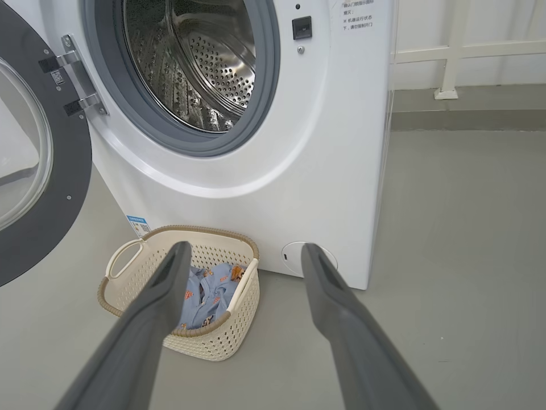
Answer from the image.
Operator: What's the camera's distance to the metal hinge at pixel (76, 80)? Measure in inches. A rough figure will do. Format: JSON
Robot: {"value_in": 17}
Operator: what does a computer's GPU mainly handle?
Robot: Graphics and parallel computation
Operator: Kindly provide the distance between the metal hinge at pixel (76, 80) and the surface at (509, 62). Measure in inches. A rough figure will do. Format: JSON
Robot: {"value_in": 51}
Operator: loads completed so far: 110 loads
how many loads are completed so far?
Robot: 110 loads
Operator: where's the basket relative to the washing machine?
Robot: The basket is on the floor in front of the washing machine.
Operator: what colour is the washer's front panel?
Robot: The washer's front panel is white.
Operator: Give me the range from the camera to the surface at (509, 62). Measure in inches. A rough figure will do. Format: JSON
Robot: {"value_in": 40}
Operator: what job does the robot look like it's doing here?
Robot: It seems to be moving laundry between the basket and the washing machine.
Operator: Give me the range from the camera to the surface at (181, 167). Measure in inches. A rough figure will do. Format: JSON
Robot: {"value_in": 21}
